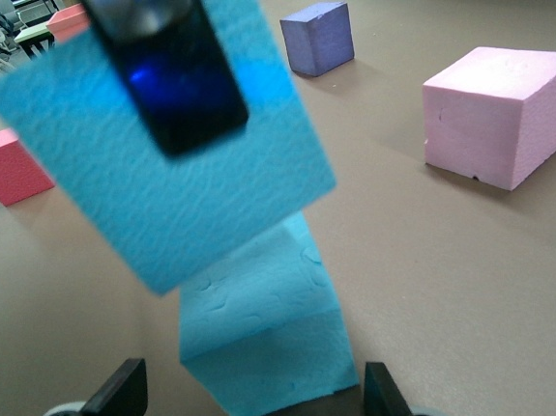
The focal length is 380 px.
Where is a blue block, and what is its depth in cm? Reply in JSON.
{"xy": [263, 337], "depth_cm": 13.6}
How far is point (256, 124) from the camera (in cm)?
11.6
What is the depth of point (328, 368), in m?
0.157
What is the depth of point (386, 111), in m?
0.349
